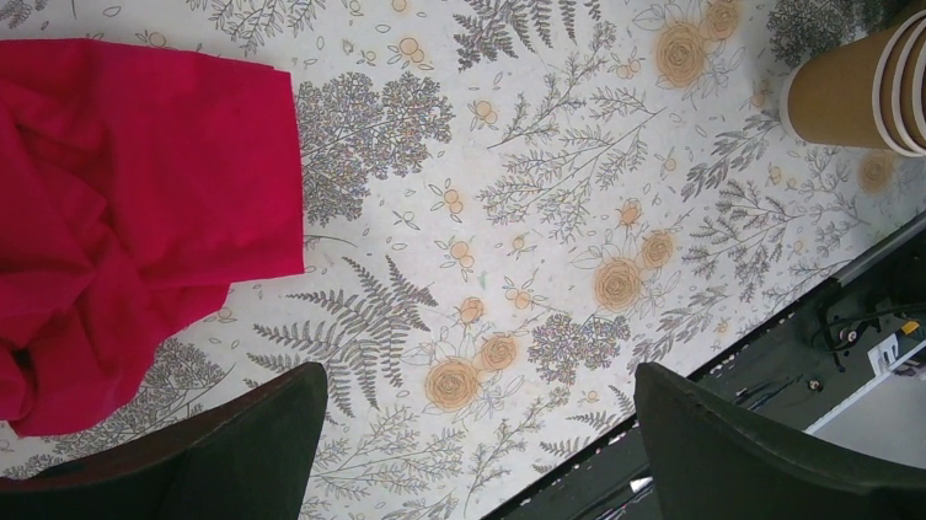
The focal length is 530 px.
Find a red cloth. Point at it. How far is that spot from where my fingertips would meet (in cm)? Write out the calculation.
Where the fingertips would meet: pixel (482, 367), depth ≈ 14.9 cm
Red cloth: pixel (134, 191), depth ≈ 28.7 cm
Forward = object depth - fingertip depth = 28.7 - 14.9 = 13.8 cm
Right of the fingertips ≈ -19.3 cm
Down from the fingertips ≈ -7.9 cm
Distance = sqrt(forward^2 + right^2 + down^2) = sqrt(13.8^2 + (-19.3)^2 + (-7.9)^2) = 25.0 cm
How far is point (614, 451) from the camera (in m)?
0.444
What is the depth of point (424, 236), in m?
0.358
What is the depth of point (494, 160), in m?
0.359
